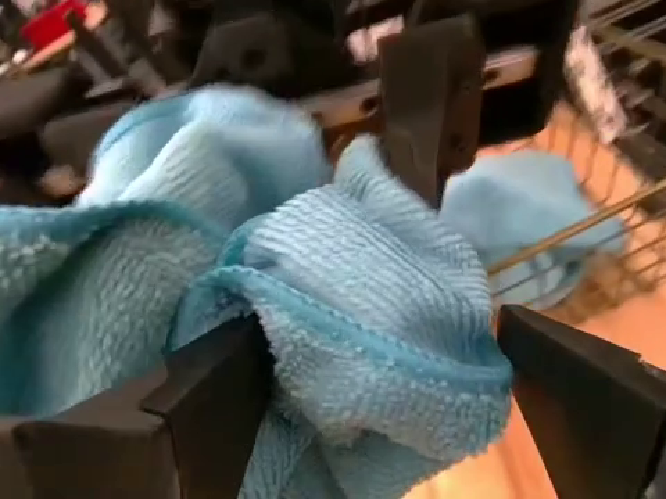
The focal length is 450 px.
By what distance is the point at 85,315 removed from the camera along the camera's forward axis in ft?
0.30

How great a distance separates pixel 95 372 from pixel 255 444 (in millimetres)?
36

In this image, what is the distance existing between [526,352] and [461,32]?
0.09m

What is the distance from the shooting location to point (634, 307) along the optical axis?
0.937 feet

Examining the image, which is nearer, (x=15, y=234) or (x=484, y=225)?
(x=15, y=234)

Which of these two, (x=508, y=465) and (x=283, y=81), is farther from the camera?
(x=508, y=465)

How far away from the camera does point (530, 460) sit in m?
0.26

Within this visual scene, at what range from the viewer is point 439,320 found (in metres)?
0.09

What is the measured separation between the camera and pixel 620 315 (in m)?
0.29

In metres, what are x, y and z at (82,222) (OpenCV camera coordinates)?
(-0.049, -0.005, 0.089)

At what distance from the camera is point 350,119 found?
0.15m

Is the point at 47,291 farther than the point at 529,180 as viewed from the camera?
No

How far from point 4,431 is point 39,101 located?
0.16 meters

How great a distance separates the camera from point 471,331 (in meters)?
0.10

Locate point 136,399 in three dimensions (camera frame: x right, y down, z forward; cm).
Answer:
(-2.8, 2.1, 6.4)

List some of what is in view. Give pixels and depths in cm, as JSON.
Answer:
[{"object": "blue towel", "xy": [358, 319], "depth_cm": 9.0}]

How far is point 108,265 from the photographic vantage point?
0.09 m

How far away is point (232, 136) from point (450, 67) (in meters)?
0.06
